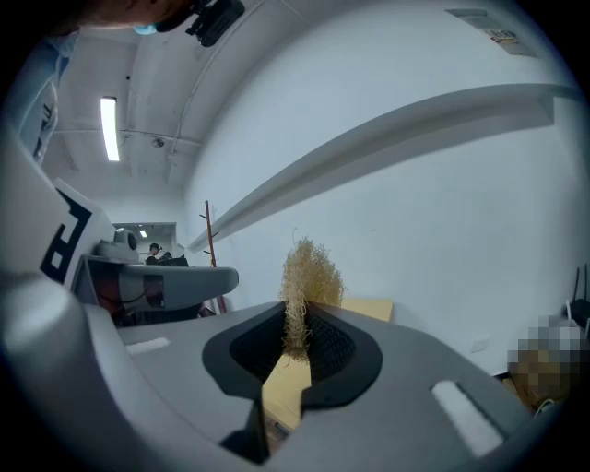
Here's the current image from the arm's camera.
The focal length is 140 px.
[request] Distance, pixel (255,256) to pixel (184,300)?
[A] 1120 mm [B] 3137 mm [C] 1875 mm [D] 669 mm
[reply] [A]
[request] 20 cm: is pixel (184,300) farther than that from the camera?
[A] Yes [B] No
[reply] [B]
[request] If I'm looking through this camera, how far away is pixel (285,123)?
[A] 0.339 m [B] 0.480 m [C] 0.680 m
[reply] [C]
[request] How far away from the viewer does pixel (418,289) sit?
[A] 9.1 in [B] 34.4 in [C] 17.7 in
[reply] [C]
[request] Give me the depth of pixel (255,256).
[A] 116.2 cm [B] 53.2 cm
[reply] [A]
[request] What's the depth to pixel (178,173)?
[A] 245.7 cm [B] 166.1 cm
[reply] [A]
